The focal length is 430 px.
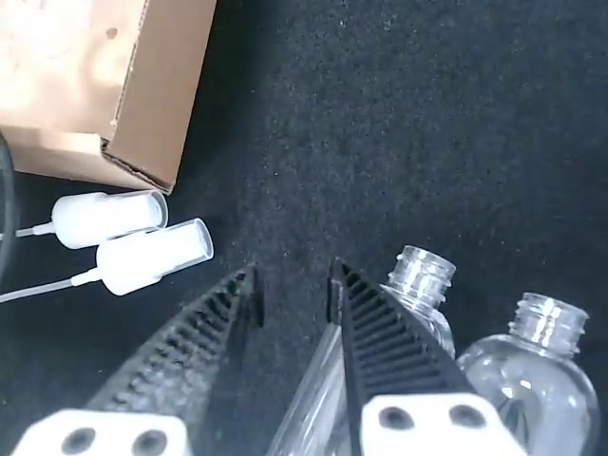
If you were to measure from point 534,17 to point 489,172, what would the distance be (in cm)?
8.2

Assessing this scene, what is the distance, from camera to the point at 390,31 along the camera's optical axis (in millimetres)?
225

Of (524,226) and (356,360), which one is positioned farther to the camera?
(524,226)

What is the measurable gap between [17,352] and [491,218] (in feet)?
0.825

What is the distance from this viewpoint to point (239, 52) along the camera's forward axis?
0.239 m

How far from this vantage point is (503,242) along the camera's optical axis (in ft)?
0.639

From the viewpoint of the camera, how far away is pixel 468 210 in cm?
20.1

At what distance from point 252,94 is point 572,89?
0.512ft

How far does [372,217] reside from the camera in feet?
0.685

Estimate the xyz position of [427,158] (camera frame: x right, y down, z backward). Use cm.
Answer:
(6.2, -3.2, -20.9)

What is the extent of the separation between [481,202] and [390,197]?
41mm

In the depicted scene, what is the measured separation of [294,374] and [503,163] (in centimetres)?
13.9

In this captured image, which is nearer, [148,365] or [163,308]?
[148,365]

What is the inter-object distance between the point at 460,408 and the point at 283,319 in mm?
134

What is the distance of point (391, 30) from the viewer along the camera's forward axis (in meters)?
0.225

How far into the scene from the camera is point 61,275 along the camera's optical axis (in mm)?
230

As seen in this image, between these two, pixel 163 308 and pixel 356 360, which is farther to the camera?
pixel 163 308

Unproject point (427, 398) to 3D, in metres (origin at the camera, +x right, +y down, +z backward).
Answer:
(0.025, 0.033, -0.083)

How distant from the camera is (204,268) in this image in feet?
0.707

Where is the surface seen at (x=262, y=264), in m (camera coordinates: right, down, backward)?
(-0.018, 0.020, -0.215)

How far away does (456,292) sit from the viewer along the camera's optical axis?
19.6 cm
